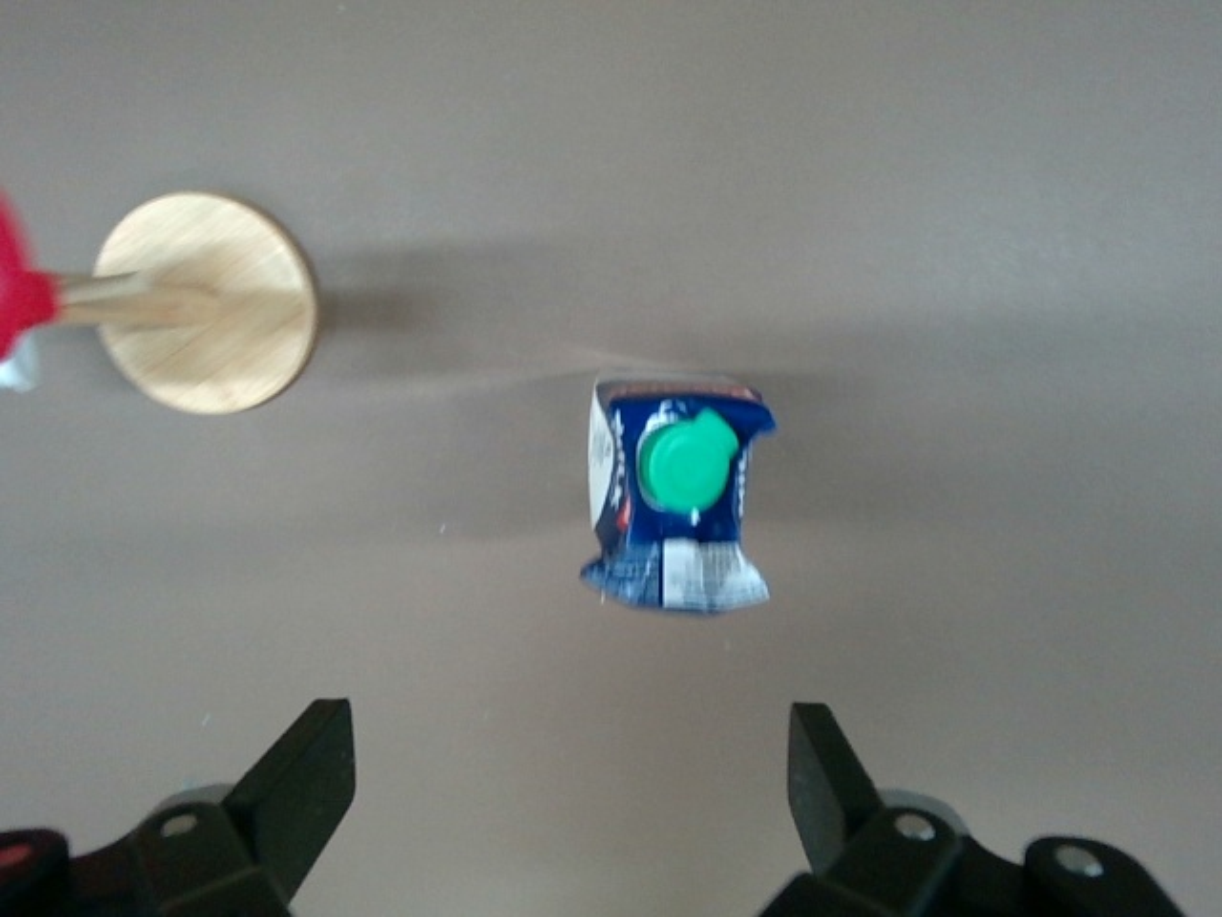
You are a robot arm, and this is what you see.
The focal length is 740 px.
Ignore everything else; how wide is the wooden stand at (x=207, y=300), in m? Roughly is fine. ~0.12 metres
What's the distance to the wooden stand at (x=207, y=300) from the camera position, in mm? ~409 millimetres
